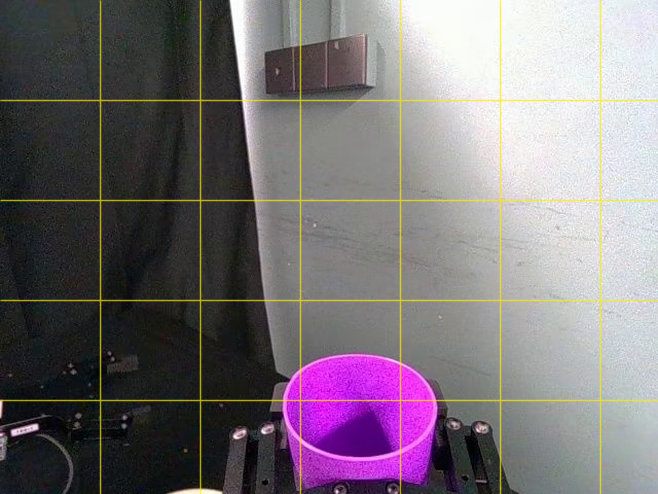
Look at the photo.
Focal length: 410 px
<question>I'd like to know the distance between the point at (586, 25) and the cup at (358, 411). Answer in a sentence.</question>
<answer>The distance is about 64.6 cm.</answer>
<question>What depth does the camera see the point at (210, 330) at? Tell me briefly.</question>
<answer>103.1 cm or so.</answer>
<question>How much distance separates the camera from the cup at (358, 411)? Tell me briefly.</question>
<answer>Roughly 16.1 cm.</answer>
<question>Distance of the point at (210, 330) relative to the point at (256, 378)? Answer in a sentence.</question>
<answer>I'd say 41.7 cm.</answer>
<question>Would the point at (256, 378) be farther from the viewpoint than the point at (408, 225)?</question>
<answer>No</answer>
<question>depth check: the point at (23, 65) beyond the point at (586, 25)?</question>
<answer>Yes</answer>
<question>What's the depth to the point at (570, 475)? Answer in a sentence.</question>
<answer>It's roughly 71.3 cm from the lens.</answer>
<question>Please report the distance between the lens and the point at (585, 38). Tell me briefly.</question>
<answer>56.1 cm, roughly.</answer>
